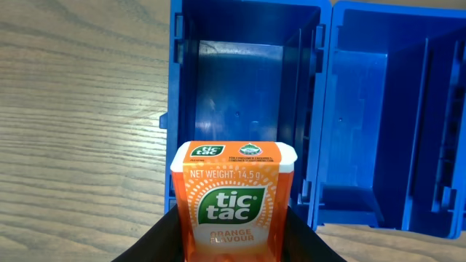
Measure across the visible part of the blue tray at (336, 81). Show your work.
Physical size ≈ 19.4 cm
Opposite edges: (168, 104), (460, 124)
Size in the image = √((460 − 168)² + (124 − 104)²) = 293 px
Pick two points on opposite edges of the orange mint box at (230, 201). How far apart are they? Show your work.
Physical size ≈ 3.4 cm
Opposite edges: (177, 201), (287, 201)
Size in the image = 287 − 177 = 110 px
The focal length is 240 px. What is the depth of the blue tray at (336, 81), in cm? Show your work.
Depth = focal length × physical size ÷ size in the image = 240 × 19.4 ÷ 293 = 15.9 cm
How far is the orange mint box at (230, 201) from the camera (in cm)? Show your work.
Depth = focal length × physical size ÷ size in the image = 240 × 3.4 ÷ 110 = 7.4 cm
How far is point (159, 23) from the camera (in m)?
0.221
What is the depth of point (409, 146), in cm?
19.3
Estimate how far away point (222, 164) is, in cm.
6.8
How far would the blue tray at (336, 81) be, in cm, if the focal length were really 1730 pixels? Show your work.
Depth = focal length × physical size ÷ size in the image = 1730 × 19.4 ÷ 293 = 114.5 cm
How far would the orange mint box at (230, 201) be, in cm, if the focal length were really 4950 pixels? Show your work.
Depth = focal length × physical size ÷ size in the image = 4950 × 3.4 ÷ 110 = 153.0 cm
